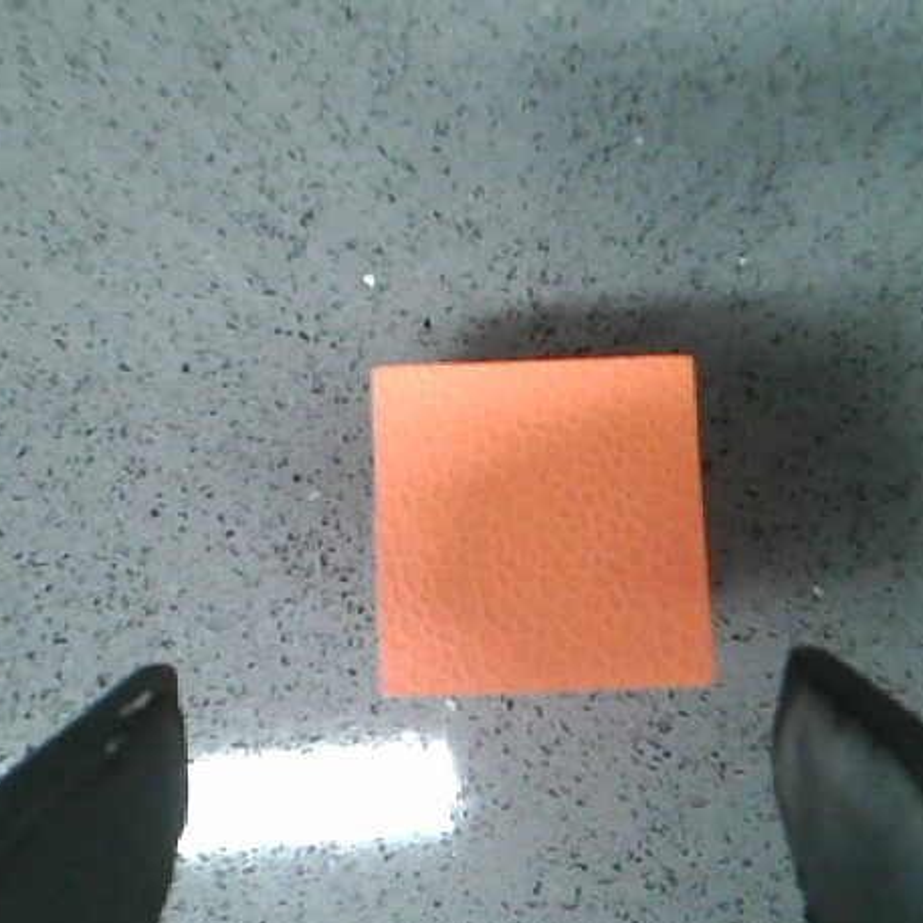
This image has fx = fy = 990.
Question: Determine whether the orange cube is wider than 1.9 in.
A) No
B) Yes
Answer: B)

Question: How far away does the orange cube sit from the point where this was shot?
A) 7 in
B) 3 in
Answer: A)

